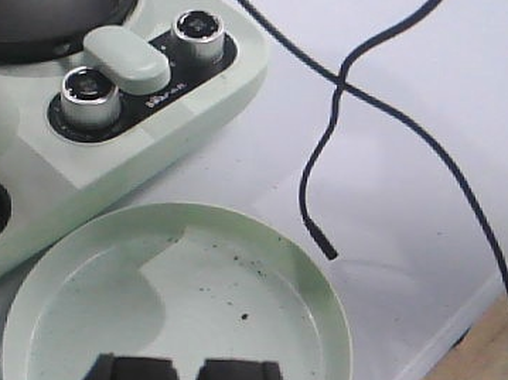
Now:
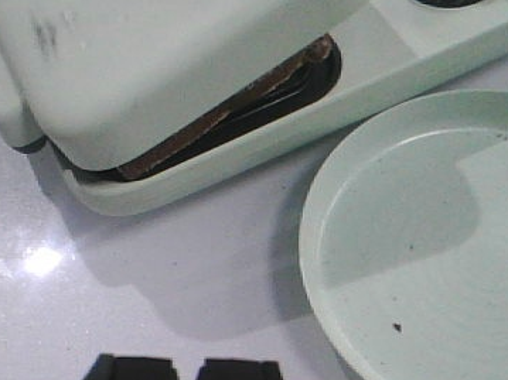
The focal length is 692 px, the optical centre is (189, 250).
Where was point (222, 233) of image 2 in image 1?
out of view
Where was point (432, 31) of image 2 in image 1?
[86, 164]
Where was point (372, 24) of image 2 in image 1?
[34, 165]
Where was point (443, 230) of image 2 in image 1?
[137, 332]
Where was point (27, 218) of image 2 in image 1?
out of view
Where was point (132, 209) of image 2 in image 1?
out of view
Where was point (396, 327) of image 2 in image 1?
out of view
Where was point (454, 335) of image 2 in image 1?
out of view
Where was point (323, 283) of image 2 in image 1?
out of view
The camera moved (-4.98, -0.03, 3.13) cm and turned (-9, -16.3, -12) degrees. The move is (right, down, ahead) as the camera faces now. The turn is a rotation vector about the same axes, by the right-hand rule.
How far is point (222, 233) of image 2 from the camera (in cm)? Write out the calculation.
In image 1: out of view, so can't triangulate
Depth: about 36.7 cm
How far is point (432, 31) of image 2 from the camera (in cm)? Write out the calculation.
In image 1: (86, 164)
Lens distortion: small
With the camera's turn undone = (86, 164) rotated by (9, 16.3, 12) degrees = (316, 51)
Parallax in x = 316 - 432 = -116 px
Pixels from centre = 316 - 189 = 127 px
Depth = (focal length * move right - pixels from centre * move ahead) / parallax = (692 * (-4.98) - 127 * 3.13) / (-116) = (-3446.16 - 397.51) / (-116) = -3843.67 / (-116) = 33.1 cm
